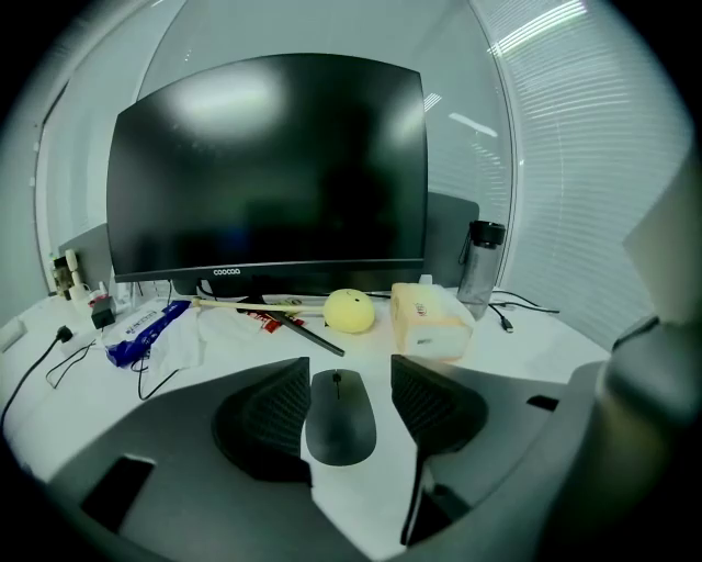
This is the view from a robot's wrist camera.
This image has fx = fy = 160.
<question>Judge whether the pale tissue pack near x=429, y=321 lies more than 0.27 m away from the camera. Write 1 for yes and 0 for no.</question>
<answer>0</answer>
<question>Which one is more distant from the lens: the spot at x=260, y=161 or the dark bottle near x=479, y=263?</question>
<answer>the dark bottle near x=479, y=263</answer>
<question>Give the depth of the yellow ball near x=349, y=310 relative to the camera.</question>
<answer>roughly 0.247 m</answer>
<question>Do you think the spot at x=352, y=266 or the spot at x=372, y=375 is closer to the camera?</question>
<answer>the spot at x=372, y=375</answer>
